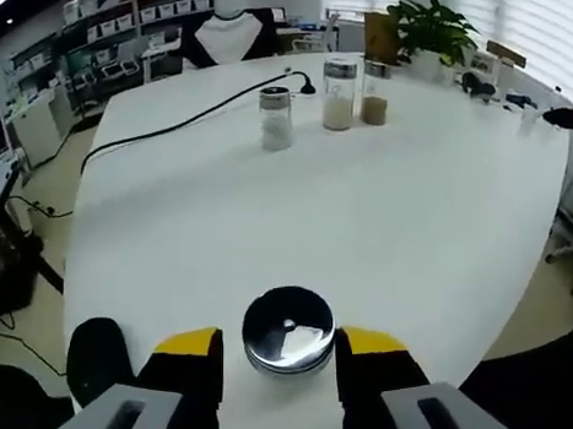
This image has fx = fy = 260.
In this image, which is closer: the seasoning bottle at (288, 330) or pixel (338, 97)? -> the seasoning bottle at (288, 330)
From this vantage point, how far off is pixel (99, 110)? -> approx. 296 centimeters
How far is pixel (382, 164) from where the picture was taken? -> approx. 36 centimeters
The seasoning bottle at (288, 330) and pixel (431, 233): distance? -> approx. 23 centimeters
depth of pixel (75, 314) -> approx. 19 centimeters
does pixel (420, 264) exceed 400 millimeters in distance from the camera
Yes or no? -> no
